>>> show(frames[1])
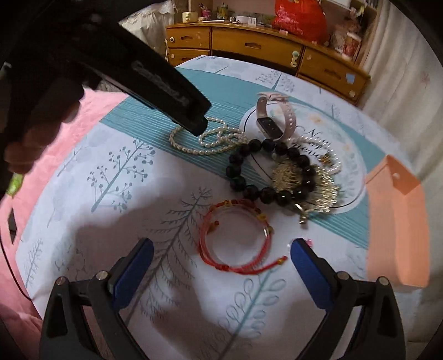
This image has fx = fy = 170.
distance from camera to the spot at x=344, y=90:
0.55 m
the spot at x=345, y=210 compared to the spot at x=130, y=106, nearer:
The spot at x=345, y=210
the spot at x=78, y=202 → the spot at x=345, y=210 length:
0.32 m
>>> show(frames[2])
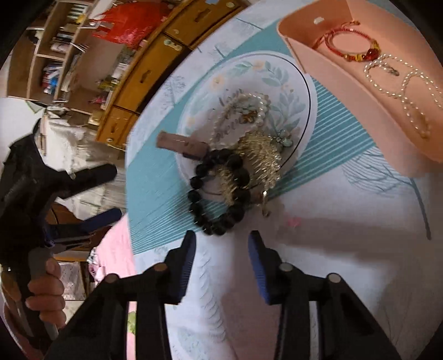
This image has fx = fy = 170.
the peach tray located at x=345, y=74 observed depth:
0.06 m
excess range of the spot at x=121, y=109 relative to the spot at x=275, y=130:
0.63 m
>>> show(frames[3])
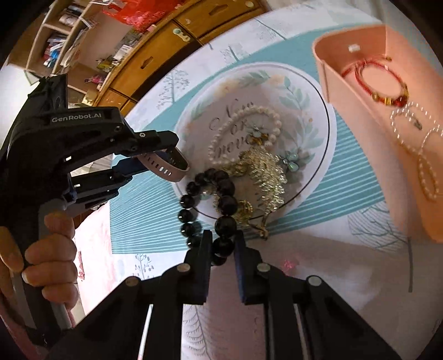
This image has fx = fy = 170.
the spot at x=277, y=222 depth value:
0.13 m
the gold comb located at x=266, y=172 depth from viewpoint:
0.12 m
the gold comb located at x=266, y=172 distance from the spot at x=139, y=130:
0.29 m
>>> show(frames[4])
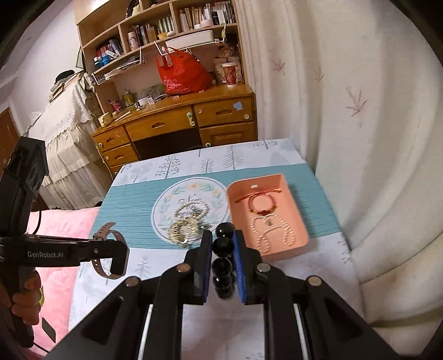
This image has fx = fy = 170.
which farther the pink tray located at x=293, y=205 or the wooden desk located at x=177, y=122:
The wooden desk
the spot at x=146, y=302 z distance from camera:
0.06 m
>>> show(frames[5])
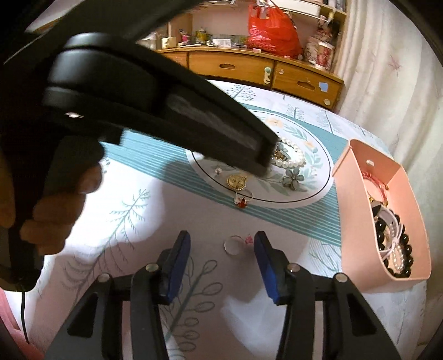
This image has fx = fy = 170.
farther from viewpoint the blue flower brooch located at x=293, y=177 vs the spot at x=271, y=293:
The blue flower brooch located at x=293, y=177
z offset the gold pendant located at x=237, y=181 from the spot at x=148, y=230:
0.04 m
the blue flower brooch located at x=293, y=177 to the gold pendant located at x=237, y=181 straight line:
0.07 m
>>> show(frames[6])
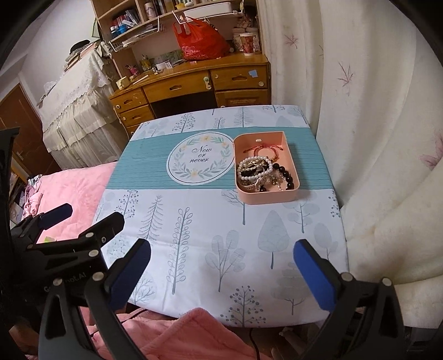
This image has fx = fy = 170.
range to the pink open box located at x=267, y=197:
0.33 m
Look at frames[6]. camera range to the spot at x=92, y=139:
1.19 m
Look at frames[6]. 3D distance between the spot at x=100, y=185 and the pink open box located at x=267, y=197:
0.78 m
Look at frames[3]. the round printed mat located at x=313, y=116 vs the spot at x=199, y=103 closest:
The round printed mat located at x=313, y=116
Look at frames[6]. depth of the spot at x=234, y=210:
0.36 m
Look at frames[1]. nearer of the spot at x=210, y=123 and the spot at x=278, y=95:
The spot at x=278, y=95
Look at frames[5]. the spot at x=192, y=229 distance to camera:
0.14 m
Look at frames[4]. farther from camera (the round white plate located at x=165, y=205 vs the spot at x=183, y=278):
The round white plate located at x=165, y=205
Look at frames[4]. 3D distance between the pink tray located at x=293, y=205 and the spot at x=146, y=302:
0.31 m
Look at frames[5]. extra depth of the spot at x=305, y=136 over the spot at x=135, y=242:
0.11 m
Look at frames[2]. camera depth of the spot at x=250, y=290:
0.14 m
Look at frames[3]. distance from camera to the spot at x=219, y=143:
0.18 m
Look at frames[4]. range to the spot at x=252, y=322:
0.21 m
